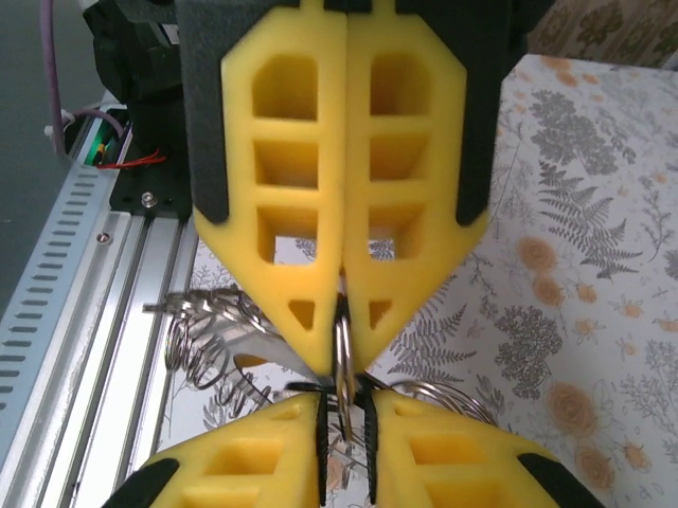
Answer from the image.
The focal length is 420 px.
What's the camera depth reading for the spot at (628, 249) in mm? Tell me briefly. About 423 millimetres from the camera.
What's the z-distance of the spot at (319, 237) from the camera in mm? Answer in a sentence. The camera is 72 millimetres from the spot at (319, 237).
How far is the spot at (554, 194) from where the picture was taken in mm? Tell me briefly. Maybe 453 millimetres.
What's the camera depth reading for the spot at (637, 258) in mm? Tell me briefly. Depth: 417 millimetres.
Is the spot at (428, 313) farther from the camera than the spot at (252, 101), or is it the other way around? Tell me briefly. The spot at (428, 313), I'd say.
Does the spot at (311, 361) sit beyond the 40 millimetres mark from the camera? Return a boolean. true
